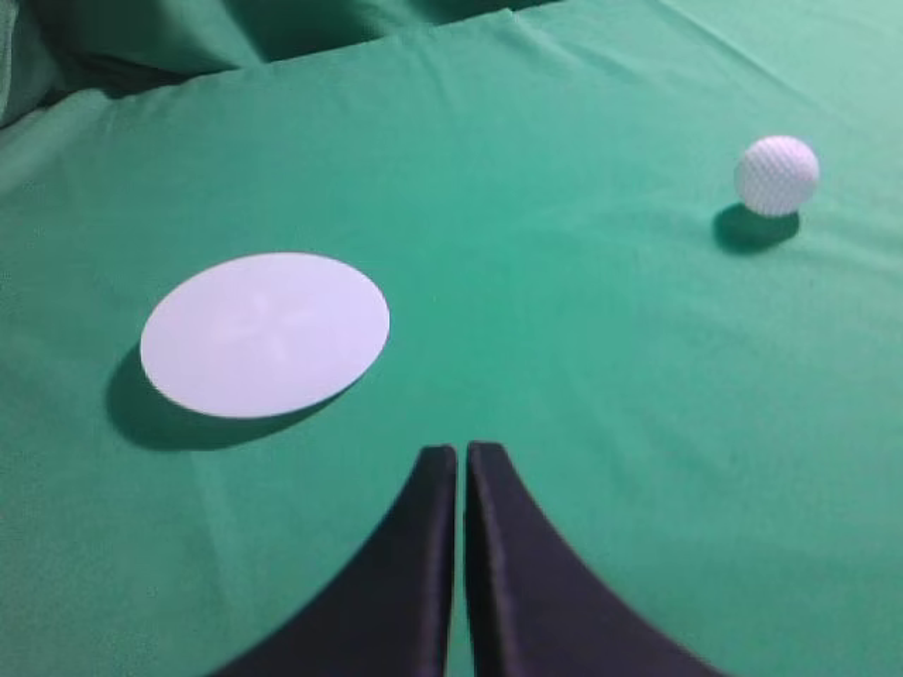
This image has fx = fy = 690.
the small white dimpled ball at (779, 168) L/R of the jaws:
Right.
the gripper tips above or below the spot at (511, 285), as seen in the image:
Below.
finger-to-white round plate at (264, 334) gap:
23.7 centimetres.
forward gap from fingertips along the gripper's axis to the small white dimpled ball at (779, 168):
24.3 centimetres.
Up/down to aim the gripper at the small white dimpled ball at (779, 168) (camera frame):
Up.
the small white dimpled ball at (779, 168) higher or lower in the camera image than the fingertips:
Higher.
